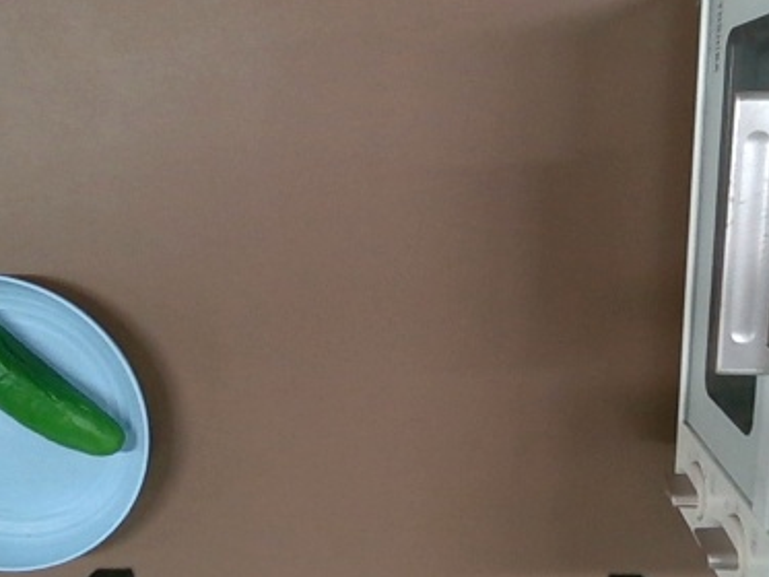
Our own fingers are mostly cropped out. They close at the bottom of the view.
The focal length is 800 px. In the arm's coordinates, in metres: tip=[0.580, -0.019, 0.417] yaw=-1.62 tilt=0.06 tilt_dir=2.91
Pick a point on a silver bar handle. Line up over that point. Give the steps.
Silver bar handle: at (763, 114)
Spot straight below the gripper: (431, 265)
Error right in the picture ≈ 0.158 m
Error up in the picture ≈ 0.094 m
Picture right, in the arm's axes = (cos(yaw), sin(yaw)) = (cos(-1.62), sin(-1.62)) = (-0.049, -0.999)
Picture up, in the arm's axes = (-sin(yaw), cos(yaw)) = (0.999, -0.049)
Move = error right * picture right + error up * picture up = 0.158 * (-0.049, -0.999) + 0.094 * (0.999, -0.049) = (0.086, -0.162) m
Target = tip + move = (0.580, -0.019) + (0.086, -0.162) = (0.666, -0.181) m
Distance to move = sqrt(0.086^2 + (-0.162)^2) = 0.183 m
Lined up before the move (within 0.02 m)? 0.183 >= 0.02, so no
